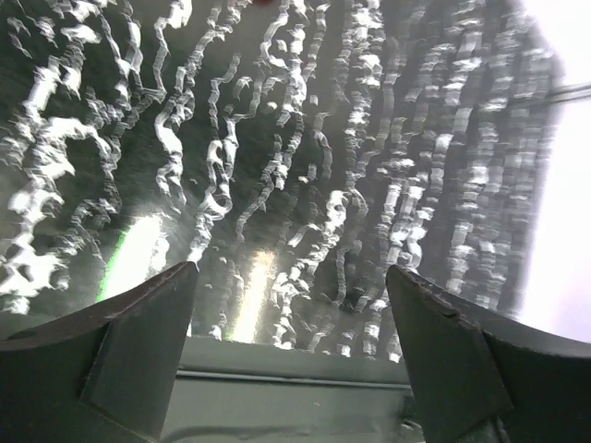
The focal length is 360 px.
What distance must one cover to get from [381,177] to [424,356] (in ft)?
1.336

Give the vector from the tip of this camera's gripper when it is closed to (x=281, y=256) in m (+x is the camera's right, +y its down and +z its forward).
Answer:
(-0.016, 0.016, 0.263)

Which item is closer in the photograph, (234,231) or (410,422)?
(234,231)

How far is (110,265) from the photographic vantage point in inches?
12.24

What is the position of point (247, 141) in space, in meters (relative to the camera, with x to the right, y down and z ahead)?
(-0.052, -0.087, 0.377)

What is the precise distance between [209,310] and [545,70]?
33.49 inches

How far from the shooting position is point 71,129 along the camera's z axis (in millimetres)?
287

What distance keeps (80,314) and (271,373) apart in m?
0.361

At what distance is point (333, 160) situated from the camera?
44.6cm

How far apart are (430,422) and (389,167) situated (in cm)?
43.2

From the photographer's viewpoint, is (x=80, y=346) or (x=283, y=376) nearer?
(x=80, y=346)

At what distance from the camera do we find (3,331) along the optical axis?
0.894 feet

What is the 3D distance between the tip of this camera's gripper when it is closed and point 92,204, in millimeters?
229

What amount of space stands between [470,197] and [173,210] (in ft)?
1.682

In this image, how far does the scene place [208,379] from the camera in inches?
14.58

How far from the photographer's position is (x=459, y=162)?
60.3cm

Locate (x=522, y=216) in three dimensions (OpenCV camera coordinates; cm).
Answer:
(47.3, -1.8, 74.9)

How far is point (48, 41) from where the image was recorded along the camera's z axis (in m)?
0.275

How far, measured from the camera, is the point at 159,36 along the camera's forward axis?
1.051 ft

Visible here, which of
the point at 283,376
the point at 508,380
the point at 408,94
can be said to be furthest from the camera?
the point at 408,94

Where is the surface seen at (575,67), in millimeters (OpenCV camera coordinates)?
(636, -359, 813)

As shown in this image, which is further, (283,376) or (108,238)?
(283,376)

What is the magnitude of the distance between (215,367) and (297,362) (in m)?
0.107

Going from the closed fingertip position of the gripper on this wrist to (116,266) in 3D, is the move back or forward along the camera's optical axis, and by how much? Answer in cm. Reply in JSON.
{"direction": "forward", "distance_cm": 16.5}

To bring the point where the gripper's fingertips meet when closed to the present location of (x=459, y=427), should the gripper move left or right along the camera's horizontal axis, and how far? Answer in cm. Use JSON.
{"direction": "right", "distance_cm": 4.2}

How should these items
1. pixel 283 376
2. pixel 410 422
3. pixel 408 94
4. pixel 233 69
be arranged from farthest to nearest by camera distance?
pixel 410 422, pixel 408 94, pixel 283 376, pixel 233 69

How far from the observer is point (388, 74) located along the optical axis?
490 mm
